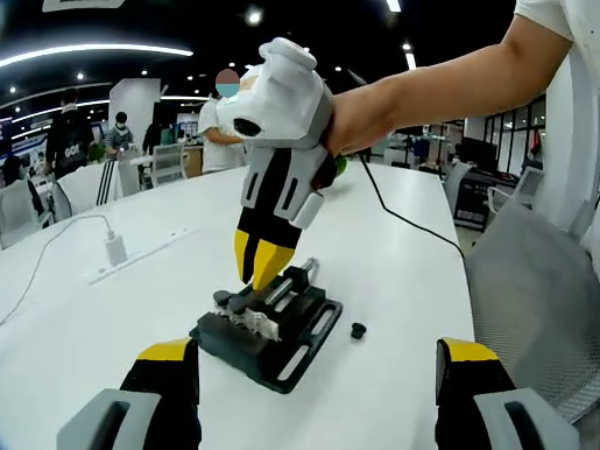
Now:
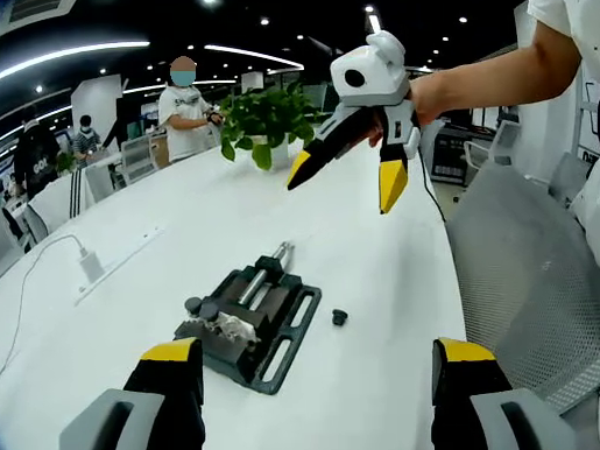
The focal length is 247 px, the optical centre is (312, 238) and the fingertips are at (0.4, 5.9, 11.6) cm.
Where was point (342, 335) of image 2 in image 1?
[359, 347]
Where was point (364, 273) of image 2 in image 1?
[384, 295]
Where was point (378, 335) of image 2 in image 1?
[393, 349]
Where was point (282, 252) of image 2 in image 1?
[310, 265]
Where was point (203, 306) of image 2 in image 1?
[231, 299]
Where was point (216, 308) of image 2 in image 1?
[243, 303]
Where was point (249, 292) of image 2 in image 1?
[276, 296]
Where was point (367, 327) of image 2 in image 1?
[384, 341]
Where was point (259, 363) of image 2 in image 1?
[277, 361]
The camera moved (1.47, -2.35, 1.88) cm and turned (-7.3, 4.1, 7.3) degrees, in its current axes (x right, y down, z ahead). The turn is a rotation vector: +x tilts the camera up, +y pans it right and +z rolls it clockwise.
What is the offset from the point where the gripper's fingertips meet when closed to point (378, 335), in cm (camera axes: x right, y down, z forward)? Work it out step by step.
In image 1: (393, 349)
Lens distortion: too large to triangulate
Depth by eye ≈ 25.0 cm
Right of the camera ≈ 7.2 cm
Down from the camera ≈ 10.6 cm
From the fingertips = (right, down, depth) − fingertips = (7.2, 10.6, 25.0) − (0.4, 5.9, 11.6) = (6.8, 4.7, 13.4) cm
Between the fingers? no
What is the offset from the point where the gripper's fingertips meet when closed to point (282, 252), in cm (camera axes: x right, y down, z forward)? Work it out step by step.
In image 1: (310, 265)
Lens distortion: small
With the camera's turn undone = (310, 265) rotated by (7.3, -4.1, -7.3) degrees = (294, 235)
Shift in y = 235 − 252 = -17 px
Pixels from centre = 235 − 238 = -3 px
Depth = (focal length × move down − pixels from centre × move ahead) ÷ shift = (247 × (-2.35) − (-3) × 1.88) ÷ (-17) = (-580.45 − (-5.64)) ÷ (-17) = -574.81 ÷ (-17) = 33.8 cm
Right of the camera = (x − centre x) × depth ÷ focal length = (282 − 312) × 33.8 ÷ 247 = -4.1 cm
Down from the camera = (y − centre y) × depth ÷ focal length = (252 − 238) × 33.8 ÷ 247 = 1.9 cm
From the fingertips = (right, down, depth) − fingertips = (-4.1, 1.9, 33.8) − (0.4, 5.9, 11.6) = (-4.5, -4.0, 22.2) cm
Between the fingers? no
